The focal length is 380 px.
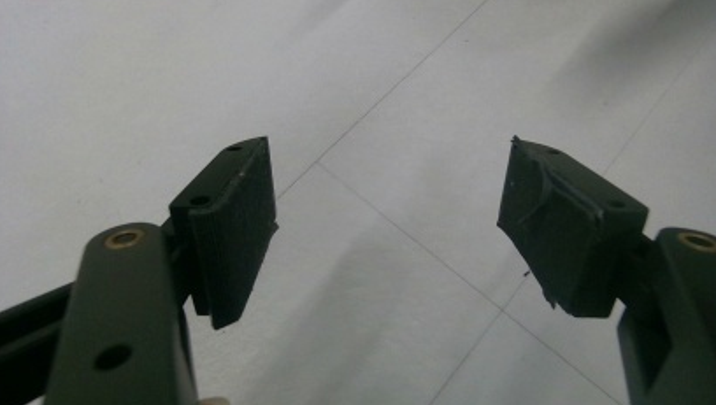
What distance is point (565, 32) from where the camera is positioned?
17.7 centimetres

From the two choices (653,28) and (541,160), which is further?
(653,28)

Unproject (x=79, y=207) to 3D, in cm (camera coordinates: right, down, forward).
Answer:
(-12.3, 0.2, 16.9)

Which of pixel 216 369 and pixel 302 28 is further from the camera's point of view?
pixel 302 28

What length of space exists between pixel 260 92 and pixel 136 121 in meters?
0.063

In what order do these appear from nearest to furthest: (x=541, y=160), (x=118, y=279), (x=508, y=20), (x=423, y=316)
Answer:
(x=118, y=279) → (x=541, y=160) → (x=423, y=316) → (x=508, y=20)

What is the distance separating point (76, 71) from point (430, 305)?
221 mm

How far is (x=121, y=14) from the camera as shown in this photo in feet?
0.729

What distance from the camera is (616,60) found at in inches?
6.59

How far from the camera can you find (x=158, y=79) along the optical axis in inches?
7.74

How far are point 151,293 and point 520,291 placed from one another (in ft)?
0.379

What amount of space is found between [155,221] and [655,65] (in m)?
0.227

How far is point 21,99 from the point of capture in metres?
0.202

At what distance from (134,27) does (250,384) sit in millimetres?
205

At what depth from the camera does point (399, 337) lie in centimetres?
13.1

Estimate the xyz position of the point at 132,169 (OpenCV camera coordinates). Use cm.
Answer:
(-10.3, -1.5, 17.4)

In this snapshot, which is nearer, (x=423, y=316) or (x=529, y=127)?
(x=423, y=316)

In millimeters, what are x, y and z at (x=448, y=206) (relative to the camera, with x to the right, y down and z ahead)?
(35, 1, 149)

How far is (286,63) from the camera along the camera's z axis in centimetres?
19.1

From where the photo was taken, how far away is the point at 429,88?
6.86 inches

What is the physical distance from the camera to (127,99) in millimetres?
193

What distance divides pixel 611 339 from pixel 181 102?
0.205 m

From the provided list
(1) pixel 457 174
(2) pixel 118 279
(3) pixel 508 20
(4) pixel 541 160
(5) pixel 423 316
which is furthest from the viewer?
(3) pixel 508 20
